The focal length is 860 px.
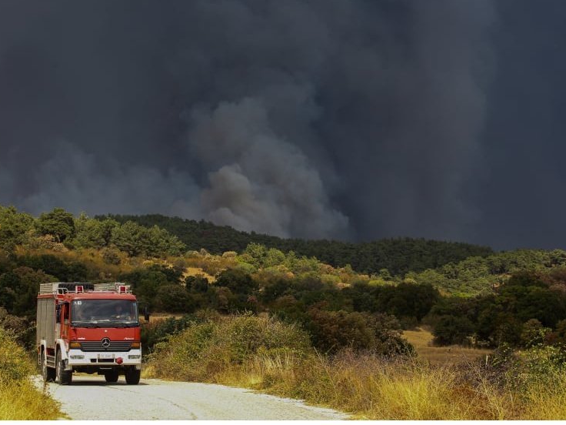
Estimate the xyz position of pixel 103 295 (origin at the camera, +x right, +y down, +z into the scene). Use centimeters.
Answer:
(-543, 250, 2586)

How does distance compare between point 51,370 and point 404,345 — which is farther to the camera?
point 404,345

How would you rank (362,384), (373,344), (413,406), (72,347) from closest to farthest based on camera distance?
(413,406), (362,384), (72,347), (373,344)

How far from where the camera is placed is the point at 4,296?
62.4 metres

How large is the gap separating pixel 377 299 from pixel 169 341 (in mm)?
44622

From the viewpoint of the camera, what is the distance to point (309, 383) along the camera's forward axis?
1975cm

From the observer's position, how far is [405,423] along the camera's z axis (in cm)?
1322

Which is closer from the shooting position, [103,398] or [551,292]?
[103,398]

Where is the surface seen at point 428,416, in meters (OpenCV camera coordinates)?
(2.35, 3.30, 13.87)

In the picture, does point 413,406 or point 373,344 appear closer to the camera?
point 413,406

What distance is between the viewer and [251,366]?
26.3m

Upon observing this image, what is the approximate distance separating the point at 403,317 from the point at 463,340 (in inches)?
544

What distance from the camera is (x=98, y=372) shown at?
1023 inches

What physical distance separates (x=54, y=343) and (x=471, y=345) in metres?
42.3

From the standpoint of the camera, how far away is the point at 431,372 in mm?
15749

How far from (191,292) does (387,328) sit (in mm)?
30319

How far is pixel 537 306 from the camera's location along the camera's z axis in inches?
2533

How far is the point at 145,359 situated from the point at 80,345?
577 inches

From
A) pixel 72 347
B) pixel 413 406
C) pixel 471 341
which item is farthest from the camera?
pixel 471 341

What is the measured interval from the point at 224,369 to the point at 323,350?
9.03 m

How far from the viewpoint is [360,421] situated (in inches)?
562

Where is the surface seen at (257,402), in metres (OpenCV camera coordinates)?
(-0.56, 4.15, 18.76)

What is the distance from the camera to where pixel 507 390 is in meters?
15.0
